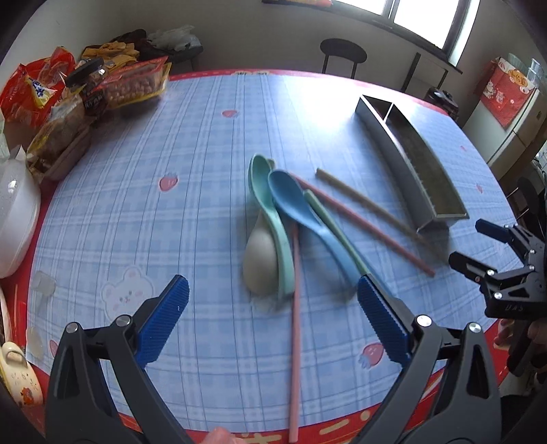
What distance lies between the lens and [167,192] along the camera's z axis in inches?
8.85

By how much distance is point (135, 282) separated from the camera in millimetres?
168

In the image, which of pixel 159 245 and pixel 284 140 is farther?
pixel 284 140

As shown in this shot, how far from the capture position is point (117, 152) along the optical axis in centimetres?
25.4

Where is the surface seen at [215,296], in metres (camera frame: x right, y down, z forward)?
(-0.052, 0.069, 0.174)

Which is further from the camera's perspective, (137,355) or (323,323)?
(323,323)

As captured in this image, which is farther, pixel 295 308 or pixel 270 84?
pixel 270 84

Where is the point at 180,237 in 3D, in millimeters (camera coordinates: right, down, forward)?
(-95, 19, 199)

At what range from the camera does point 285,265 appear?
0.174m

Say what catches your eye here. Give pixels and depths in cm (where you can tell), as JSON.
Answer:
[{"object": "green spoon", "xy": [270, 211], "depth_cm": 19.7}, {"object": "beige chopstick", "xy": [359, 198], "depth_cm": 24.5}, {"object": "white lidded container", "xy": [14, 219]}, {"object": "blue spoon", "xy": [294, 205], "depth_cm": 21.8}, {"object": "beige spoon", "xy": [259, 263], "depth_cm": 17.7}]

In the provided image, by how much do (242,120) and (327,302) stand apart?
280mm

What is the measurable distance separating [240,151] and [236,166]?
29 millimetres

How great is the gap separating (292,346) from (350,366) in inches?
2.40

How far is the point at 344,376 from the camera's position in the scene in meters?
0.144

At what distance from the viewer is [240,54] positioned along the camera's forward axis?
0.891m

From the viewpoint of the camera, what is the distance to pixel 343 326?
0.169 metres

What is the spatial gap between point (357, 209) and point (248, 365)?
202mm

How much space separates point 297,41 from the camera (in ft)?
2.807
